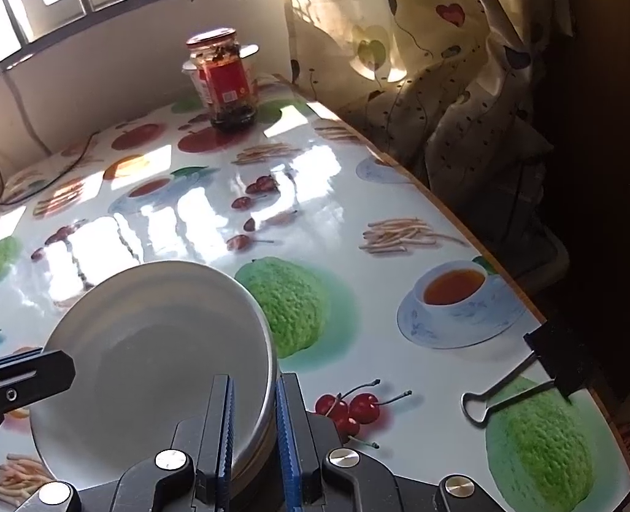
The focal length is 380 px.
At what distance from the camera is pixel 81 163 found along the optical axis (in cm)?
50.3

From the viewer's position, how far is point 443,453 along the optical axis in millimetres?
175

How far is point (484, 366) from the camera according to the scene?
0.688 feet

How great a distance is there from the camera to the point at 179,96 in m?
0.646

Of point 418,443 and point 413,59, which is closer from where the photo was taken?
point 418,443

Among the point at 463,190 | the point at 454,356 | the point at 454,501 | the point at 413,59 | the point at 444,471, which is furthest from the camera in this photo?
the point at 463,190

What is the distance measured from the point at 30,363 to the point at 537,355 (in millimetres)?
277

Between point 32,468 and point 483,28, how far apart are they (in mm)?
777

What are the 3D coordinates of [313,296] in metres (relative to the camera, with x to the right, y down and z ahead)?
(-0.001, 0.028, 0.263)

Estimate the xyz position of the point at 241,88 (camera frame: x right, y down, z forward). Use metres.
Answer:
(-0.087, -0.217, 0.448)

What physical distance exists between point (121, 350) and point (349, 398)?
0.128 metres

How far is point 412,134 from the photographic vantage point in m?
0.561

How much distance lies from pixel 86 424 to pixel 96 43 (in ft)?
2.219

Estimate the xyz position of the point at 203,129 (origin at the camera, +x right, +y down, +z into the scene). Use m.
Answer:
(-0.153, -0.184, 0.504)

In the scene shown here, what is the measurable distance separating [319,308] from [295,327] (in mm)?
22

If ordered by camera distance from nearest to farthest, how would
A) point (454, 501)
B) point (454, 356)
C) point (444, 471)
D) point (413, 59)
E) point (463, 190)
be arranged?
point (454, 501)
point (444, 471)
point (454, 356)
point (413, 59)
point (463, 190)

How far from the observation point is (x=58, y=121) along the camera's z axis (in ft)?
1.894

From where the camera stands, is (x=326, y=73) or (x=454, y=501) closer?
(x=454, y=501)

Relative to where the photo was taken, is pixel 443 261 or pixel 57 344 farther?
pixel 443 261

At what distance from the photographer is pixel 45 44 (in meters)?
0.481

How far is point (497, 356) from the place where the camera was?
0.698 feet

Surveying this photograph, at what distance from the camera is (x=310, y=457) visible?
0.076 m

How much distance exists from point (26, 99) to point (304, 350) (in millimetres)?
709
